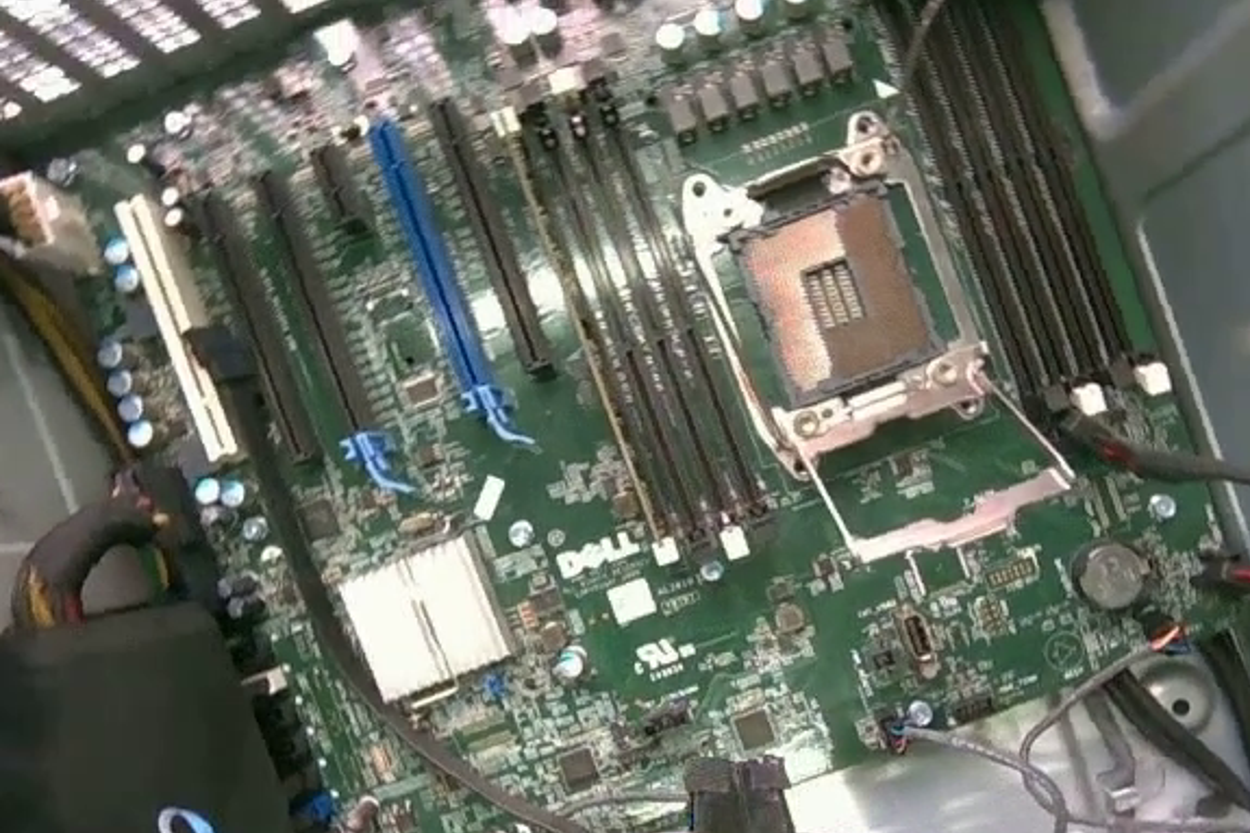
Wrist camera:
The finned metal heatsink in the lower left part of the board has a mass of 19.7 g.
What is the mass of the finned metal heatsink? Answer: 19.7 g
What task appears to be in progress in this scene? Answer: A computer appears to be undergoing assembly or servicing.
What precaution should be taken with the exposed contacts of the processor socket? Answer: Avoid touching the contacts.
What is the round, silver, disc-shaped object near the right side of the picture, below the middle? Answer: It is a coin-cell battery.
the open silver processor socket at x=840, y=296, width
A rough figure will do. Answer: ~77 mm
